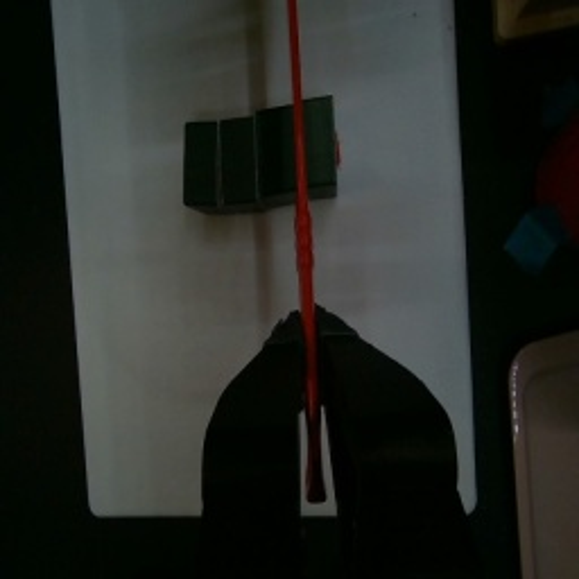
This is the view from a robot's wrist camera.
Let me know the depth of point (105, 152).
Answer: Approximately 25.3 cm.
Is point (26, 173) at less than 43 cm from the camera? (yes/no)
Answer: Yes.
Find the depth of point (503, 340).
Answer: Approximately 22.6 cm.
Tell me the depth offset from point (374, 394) to point (161, 125).
Answer: Approximately 16.7 cm.
In this photo, does point (439, 91) lie less than 10 cm from the point the shot was taken from? (yes/no)
Answer: No.
